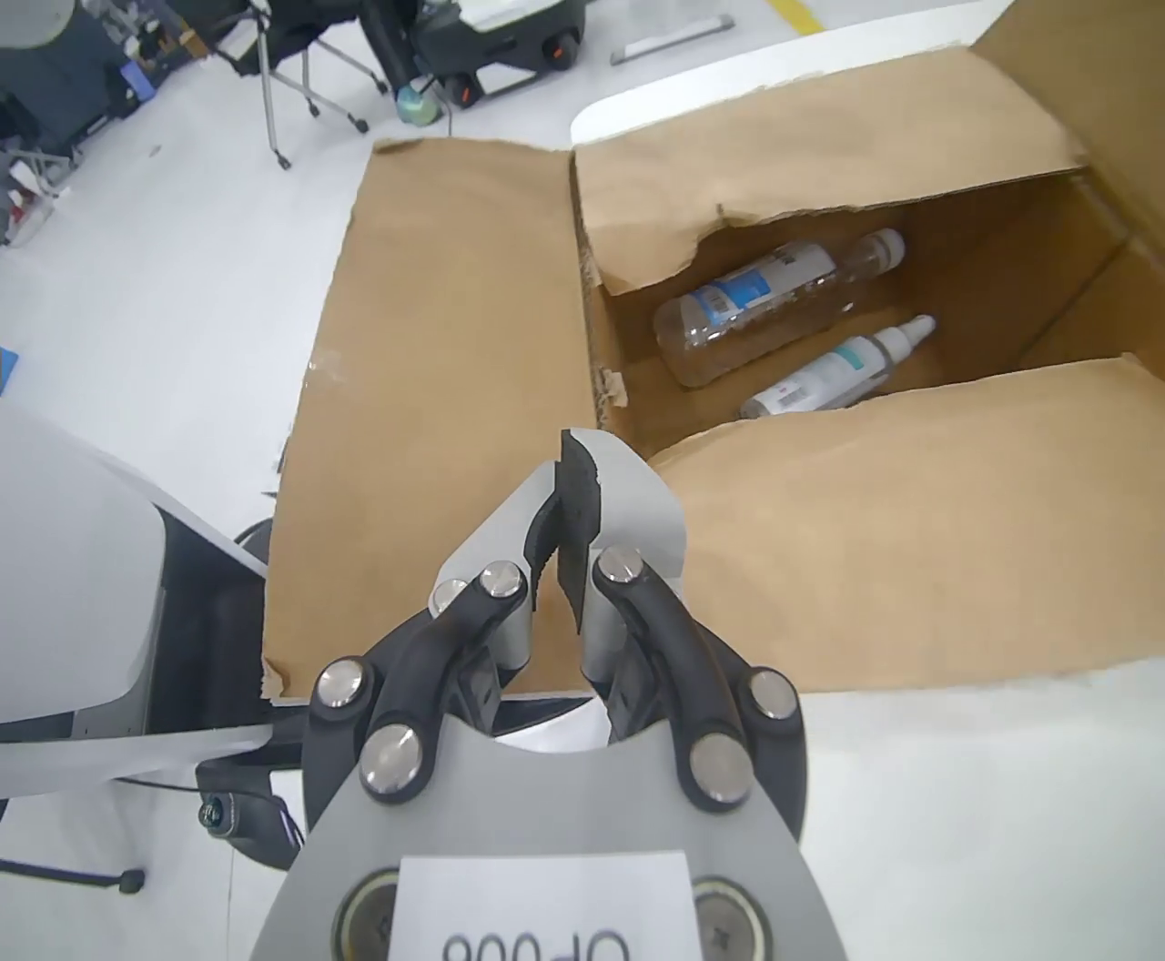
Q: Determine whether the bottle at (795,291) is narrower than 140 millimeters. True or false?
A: True
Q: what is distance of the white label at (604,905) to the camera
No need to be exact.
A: The depth of the white label at (604,905) is 4 centimeters.
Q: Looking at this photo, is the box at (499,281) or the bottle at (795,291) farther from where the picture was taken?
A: Of the box at (499,281) and the bottle at (795,291), the more remote from the camera is the bottle.
